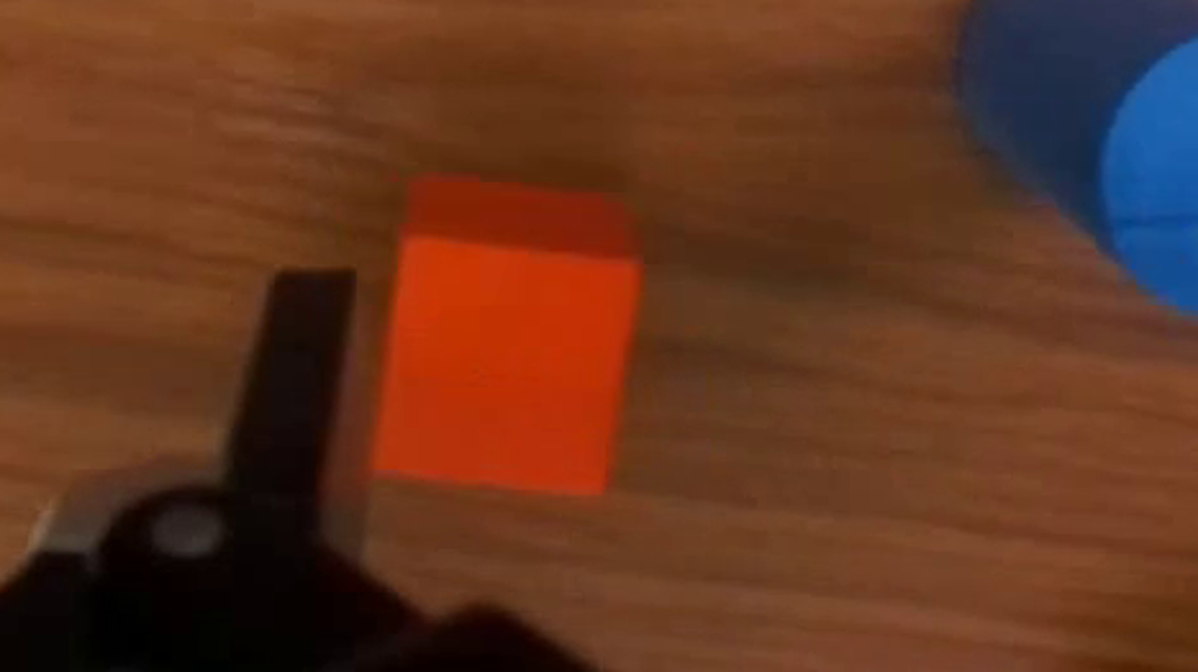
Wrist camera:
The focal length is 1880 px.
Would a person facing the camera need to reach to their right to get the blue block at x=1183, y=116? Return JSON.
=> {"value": "no"}
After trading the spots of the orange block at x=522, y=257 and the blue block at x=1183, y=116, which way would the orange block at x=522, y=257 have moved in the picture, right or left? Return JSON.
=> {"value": "right"}
